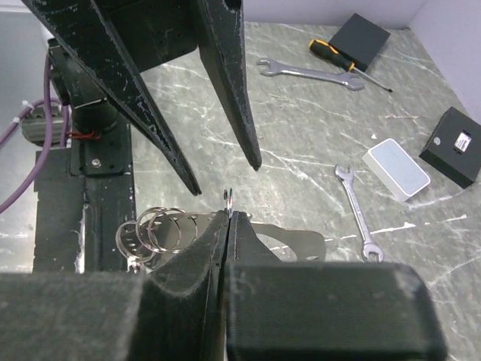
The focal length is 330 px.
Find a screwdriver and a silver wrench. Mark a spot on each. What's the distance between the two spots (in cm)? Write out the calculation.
Screwdriver: at (323, 50), depth ≈ 68.7 cm
Silver wrench: at (276, 68), depth ≈ 65.2 cm
Gap across the image ≈ 11.4 cm
Depth gap = 68.7 − 65.2 = 3.5 cm
Distance = √(gap across the image² + depth gap²) = √(11.4² + 3.5²) = 11.9 cm
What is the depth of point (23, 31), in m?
0.568
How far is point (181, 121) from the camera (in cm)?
54.4
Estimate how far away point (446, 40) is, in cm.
76.2
